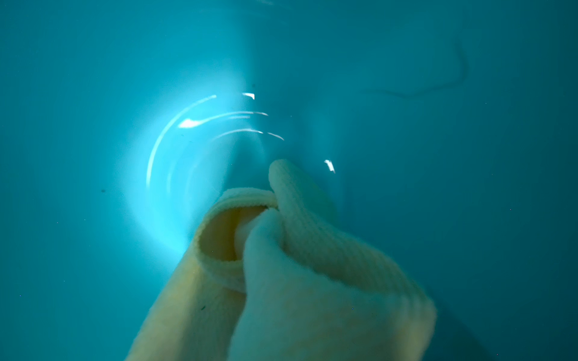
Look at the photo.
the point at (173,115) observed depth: 9.9 cm
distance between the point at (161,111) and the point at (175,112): 0.6 cm
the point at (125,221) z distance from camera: 10.7 cm
